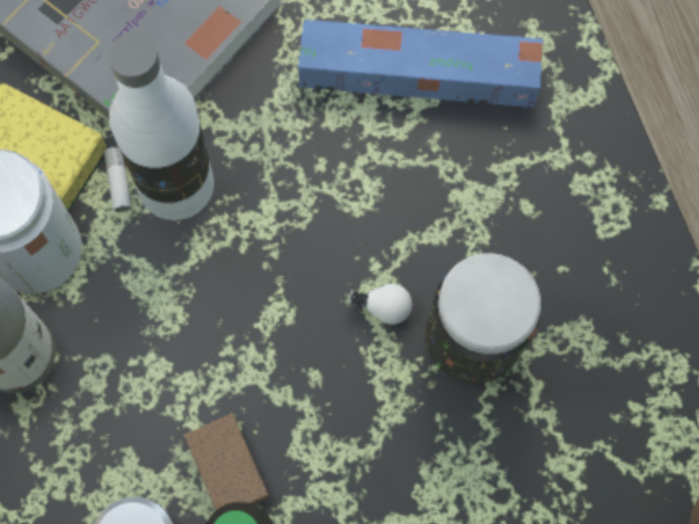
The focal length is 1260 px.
Depth-wise, which is further back, the jar at pixel (13, 221) or the point at (80, 87)? -> Between the jar at pixel (13, 221) and the point at (80, 87), the more distant from the lens is the point at (80, 87).
Give me the range from the camera to the point at (619, 18). I need it in cm. Round it. -> The point at (619, 18) sits 201 centimetres from the camera.
How much distance separates the camera from the point at (410, 501), in cm? Round it. -> From the lens, the point at (410, 501) is about 92 centimetres away.
In three-dimensional space, how far apart are the jar at pixel (13, 221) and the point at (463, 301), in cm? Round it. -> The distance of the jar at pixel (13, 221) from the point at (463, 301) is about 31 centimetres.
Tell me the distance between the camera and the point at (190, 203). I need it in cm. Round it. -> Relative to the camera, the point at (190, 203) sits at a depth of 95 centimetres.
